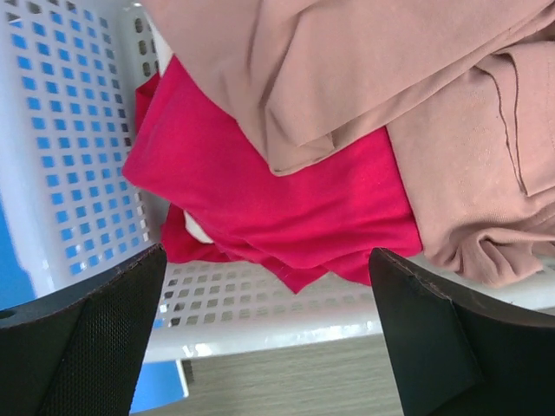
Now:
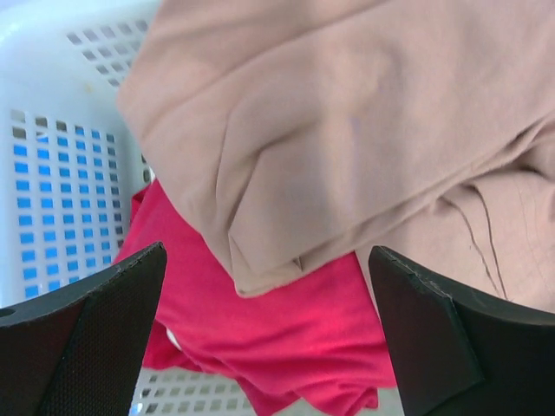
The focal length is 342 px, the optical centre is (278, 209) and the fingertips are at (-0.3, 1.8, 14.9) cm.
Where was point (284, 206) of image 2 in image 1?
[325, 75]
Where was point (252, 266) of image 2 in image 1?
[292, 138]
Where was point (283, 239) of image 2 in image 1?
[324, 108]
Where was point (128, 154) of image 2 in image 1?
[124, 46]
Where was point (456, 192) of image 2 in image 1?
[489, 61]
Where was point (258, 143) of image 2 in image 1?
[297, 7]
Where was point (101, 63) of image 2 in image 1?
out of view
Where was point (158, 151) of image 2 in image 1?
[179, 22]
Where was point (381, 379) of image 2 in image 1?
[405, 247]
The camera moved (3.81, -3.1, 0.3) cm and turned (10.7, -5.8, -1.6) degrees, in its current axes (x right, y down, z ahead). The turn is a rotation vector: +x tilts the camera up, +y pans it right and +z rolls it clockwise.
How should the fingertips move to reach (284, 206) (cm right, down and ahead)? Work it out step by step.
Same point in image 1: (325, 75)
Lens distortion: small
Without the rotation = (325, 75) rotated by (-10.7, 5.8, 1.6) degrees = (360, 144)
Shift in x = 360 - 284 = 76 px
Pixels from centre = 360 - 278 = 82 px
Depth = (focal length * move right - pixels from centre * move ahead) / shift = (342 * 3.81 - 82 * 0.3) / 76 = (1303.02 - 24.6) / 76 = 1278.42 / 76 = 16.8 cm
Right of the camera = (x - centre x) * depth / focal length = (284 - 278) * 16.8 / 342 = 0.3 cm
Down from the camera = (y - centre y) * depth / focal length = (206 - 209) * 16.8 / 342 = -0.1 cm
Offset = (right, down, depth) - fingertips = (0.3, -0.1, 16.8) - (-0.3, 1.8, 14.9) = (0.6, -1.9, 1.9) cm
Would the fingertips close on that exact spot? no
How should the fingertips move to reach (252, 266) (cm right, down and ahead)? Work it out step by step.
Same point in image 1: (292, 138)
Lens distortion: small
Without the rotation = (292, 138) rotated by (-10.7, 5.8, 1.6) degrees = (327, 203)
Shift in x = 327 - 252 = 75 px
Pixels from centre = 327 - 278 = 49 px
Depth = (focal length * move right - pixels from centre * move ahead) / shift = (342 * 3.81 - 49 * 0.3) / 75 = (1303.02 - 14.7) / 75 = 1288.32 / 75 = 17.2 cm
Right of the camera = (x - centre x) * depth / focal length = (252 - 278) * 17.2 / 342 = -1.3 cm
Down from the camera = (y - centre y) * depth / focal length = (266 - 209) * 17.2 / 342 = 2.9 cm
Offset = (right, down, depth) - fingertips = (-1.3, 2.9, 17.2) - (-0.3, 1.8, 14.9) = (-1.0, 1.1, 2.3) cm
Would the fingertips close on that exact spot? no
